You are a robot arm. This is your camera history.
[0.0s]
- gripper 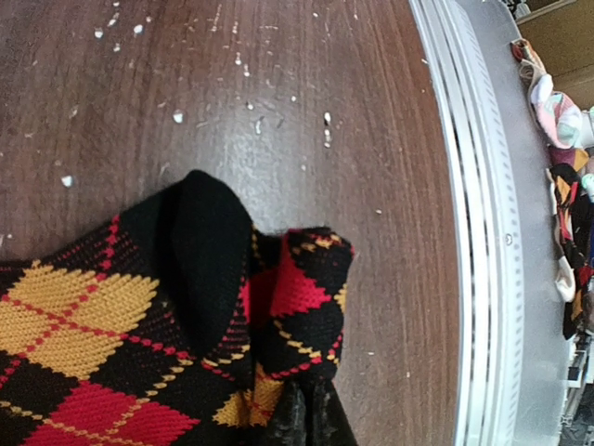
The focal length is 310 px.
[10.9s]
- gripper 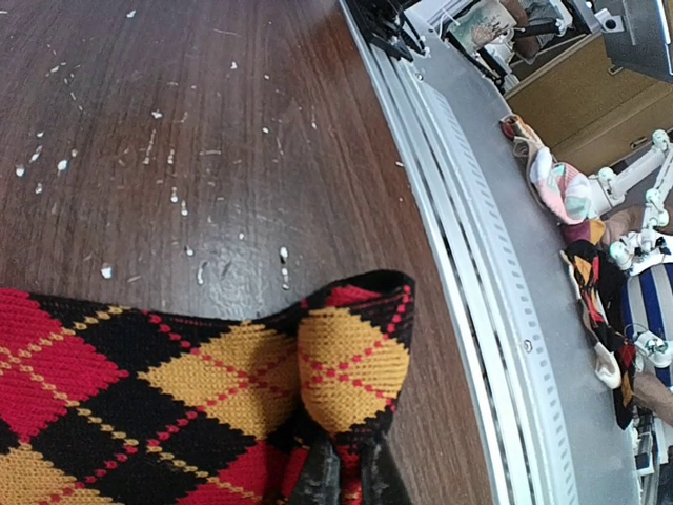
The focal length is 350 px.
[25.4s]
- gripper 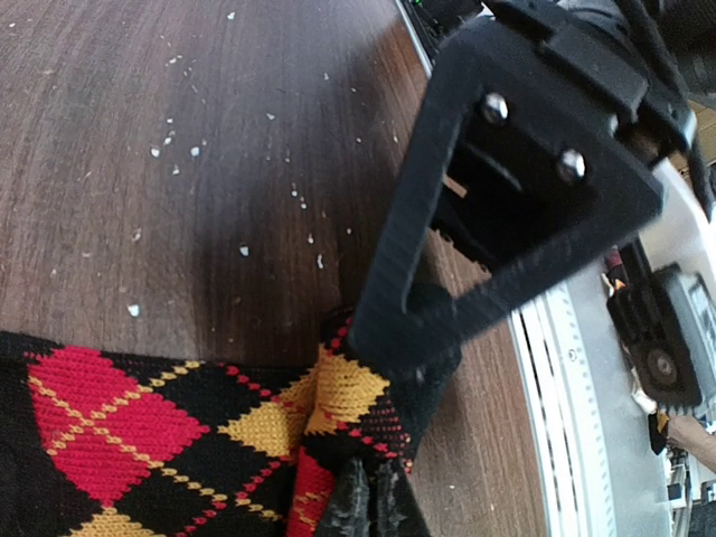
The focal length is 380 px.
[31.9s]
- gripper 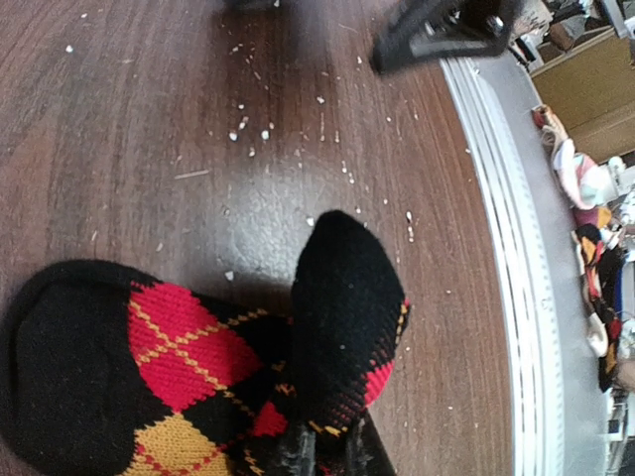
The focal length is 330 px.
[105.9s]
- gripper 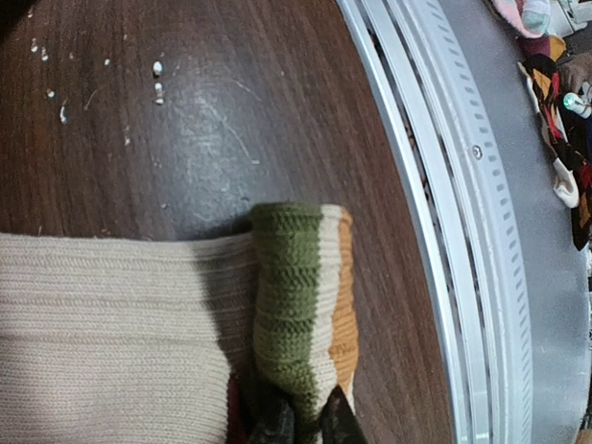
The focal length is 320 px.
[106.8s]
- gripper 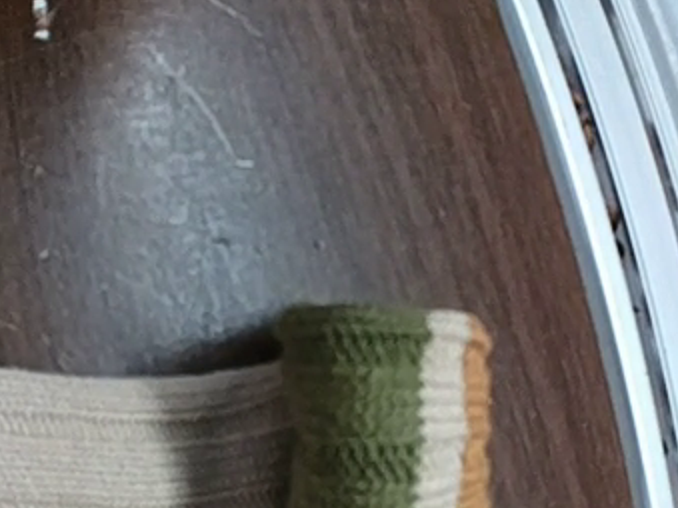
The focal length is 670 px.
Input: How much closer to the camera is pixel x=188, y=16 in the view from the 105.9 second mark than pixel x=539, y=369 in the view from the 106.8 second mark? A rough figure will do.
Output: 3 cm.
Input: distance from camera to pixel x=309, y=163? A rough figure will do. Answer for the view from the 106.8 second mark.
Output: About 12 cm.
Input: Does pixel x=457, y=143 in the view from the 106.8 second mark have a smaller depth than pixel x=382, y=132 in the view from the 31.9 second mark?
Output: Yes.
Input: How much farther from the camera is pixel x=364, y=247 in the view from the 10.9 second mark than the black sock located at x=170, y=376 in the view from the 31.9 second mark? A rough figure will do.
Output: 8 cm.
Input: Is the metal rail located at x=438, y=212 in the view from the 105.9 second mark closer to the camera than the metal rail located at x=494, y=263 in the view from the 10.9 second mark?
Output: Yes.
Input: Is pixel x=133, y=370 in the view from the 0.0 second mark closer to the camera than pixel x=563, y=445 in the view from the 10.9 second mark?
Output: Yes.
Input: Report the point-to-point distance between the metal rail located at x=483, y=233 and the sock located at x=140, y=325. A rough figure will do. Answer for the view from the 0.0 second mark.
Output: About 22 cm.
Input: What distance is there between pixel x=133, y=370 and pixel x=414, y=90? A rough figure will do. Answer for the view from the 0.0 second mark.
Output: About 20 cm.
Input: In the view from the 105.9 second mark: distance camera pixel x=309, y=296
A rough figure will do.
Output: About 7 cm.
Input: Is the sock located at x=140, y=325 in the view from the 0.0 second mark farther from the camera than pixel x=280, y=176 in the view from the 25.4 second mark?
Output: No.
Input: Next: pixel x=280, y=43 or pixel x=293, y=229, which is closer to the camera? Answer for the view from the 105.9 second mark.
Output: Pixel x=293, y=229.
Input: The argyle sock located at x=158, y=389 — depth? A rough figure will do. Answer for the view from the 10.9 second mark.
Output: About 8 cm.
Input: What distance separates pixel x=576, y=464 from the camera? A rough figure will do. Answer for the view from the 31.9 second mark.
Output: About 28 cm.
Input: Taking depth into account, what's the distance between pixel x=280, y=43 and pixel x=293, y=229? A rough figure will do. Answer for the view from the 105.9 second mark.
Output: About 9 cm.
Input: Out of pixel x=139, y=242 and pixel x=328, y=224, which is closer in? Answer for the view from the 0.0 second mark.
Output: Pixel x=139, y=242.
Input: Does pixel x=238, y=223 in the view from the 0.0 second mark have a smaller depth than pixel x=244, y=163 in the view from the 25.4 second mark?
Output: Yes.
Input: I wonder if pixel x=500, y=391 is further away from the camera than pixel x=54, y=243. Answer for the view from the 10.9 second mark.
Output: Yes.
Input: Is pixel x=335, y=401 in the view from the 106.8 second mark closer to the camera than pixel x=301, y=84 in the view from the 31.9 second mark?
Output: Yes.
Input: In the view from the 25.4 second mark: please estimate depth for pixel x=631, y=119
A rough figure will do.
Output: About 7 cm.
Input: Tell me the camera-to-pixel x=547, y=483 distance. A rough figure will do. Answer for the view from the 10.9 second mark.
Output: About 19 cm.
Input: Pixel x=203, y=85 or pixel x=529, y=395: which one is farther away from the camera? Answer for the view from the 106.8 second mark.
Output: Pixel x=529, y=395.
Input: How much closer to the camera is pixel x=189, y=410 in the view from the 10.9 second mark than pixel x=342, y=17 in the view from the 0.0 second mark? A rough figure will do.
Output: 7 cm.
